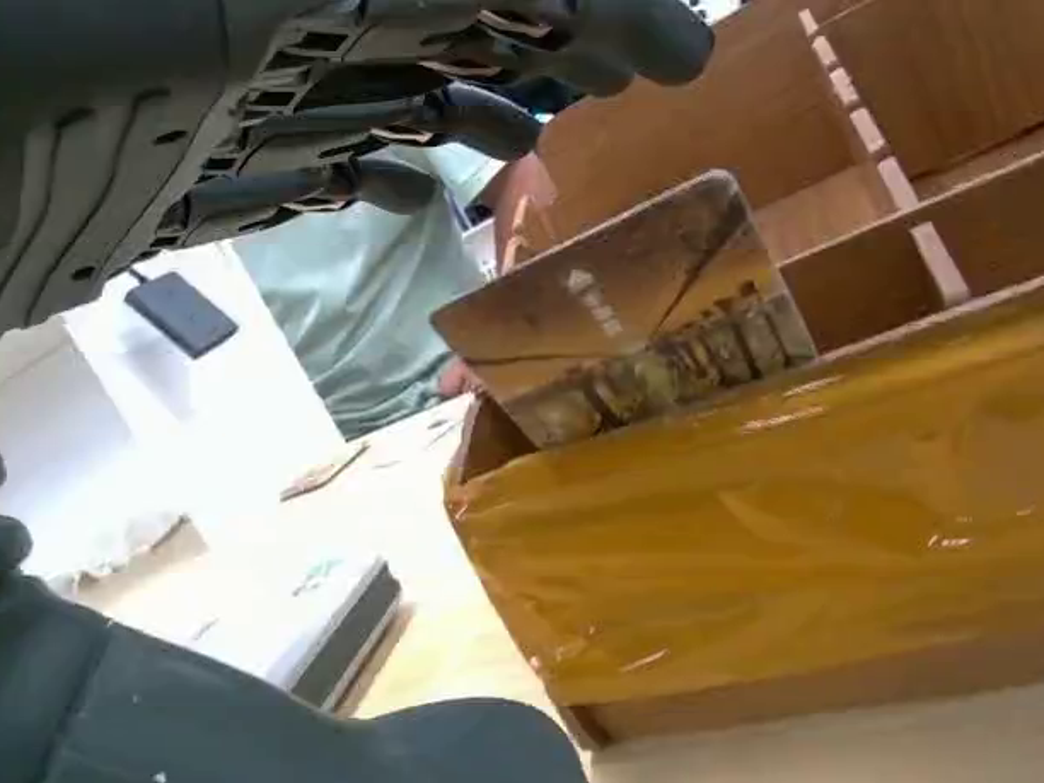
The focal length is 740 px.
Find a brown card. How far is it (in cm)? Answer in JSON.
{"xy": [645, 319], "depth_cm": 12.4}
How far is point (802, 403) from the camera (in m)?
0.122
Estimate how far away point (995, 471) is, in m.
0.118
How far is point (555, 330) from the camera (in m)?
0.128
